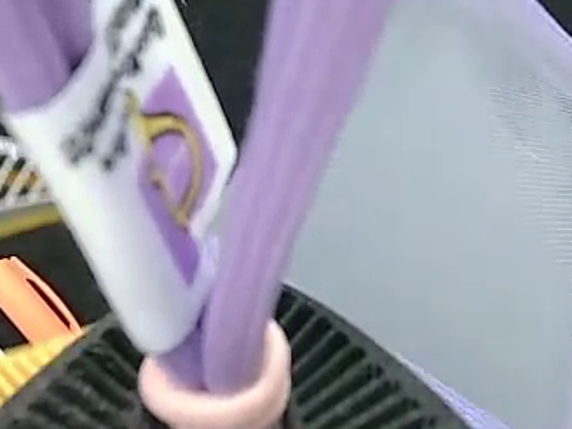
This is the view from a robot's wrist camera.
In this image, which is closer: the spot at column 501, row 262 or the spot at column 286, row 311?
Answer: spot at column 286, row 311
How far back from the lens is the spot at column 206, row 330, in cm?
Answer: 9.2
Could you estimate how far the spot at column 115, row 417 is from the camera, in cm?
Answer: 9.6
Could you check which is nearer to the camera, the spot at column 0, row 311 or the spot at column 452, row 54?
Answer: spot at column 0, row 311
